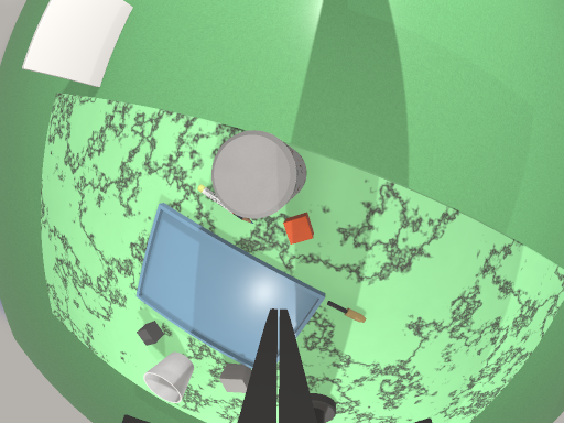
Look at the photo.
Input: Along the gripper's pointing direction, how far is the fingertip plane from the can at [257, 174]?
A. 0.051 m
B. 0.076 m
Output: B. 0.076 m
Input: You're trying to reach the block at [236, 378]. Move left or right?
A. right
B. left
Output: B. left
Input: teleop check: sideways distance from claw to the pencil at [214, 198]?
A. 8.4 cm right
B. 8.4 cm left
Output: B. 8.4 cm left
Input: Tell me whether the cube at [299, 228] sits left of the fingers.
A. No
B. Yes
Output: A. No
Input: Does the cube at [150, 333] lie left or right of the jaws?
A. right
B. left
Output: B. left
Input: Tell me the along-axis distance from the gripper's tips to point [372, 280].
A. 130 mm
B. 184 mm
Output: A. 130 mm
